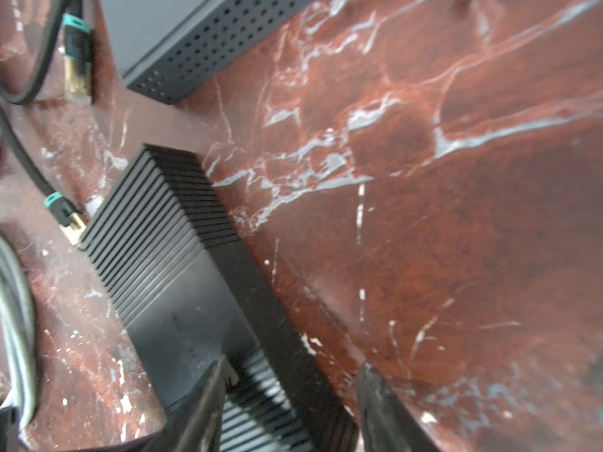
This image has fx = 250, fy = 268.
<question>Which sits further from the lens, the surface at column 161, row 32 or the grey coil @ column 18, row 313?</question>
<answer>That's the grey coil @ column 18, row 313.</answer>
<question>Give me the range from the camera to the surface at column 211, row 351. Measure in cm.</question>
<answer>9.7 centimetres from the camera.</answer>
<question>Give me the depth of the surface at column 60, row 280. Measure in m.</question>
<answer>0.185 metres, roughly.</answer>
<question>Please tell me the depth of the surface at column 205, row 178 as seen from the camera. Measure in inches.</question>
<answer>Maybe 4.7 inches.</answer>
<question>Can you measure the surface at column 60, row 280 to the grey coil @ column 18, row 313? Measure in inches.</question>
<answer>Looks like 2.1 inches.</answer>
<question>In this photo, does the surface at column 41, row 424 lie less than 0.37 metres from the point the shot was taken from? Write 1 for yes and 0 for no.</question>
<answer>1</answer>
